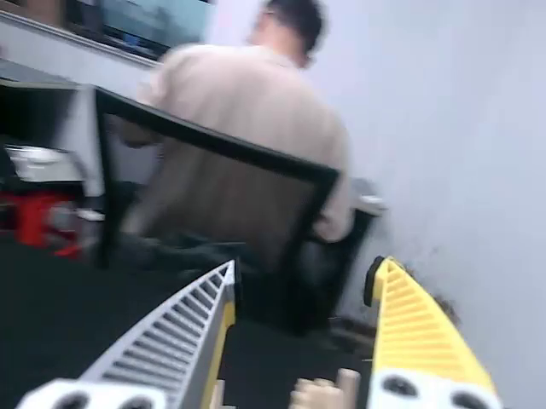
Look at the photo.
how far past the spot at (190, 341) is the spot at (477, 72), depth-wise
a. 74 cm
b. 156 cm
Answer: b.
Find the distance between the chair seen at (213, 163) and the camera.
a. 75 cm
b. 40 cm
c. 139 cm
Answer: a.
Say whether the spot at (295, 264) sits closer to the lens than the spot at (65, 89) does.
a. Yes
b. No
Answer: a.
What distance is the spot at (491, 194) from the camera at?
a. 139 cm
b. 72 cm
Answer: a.
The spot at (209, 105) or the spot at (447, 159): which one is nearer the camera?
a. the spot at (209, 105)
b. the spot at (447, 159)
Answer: a.
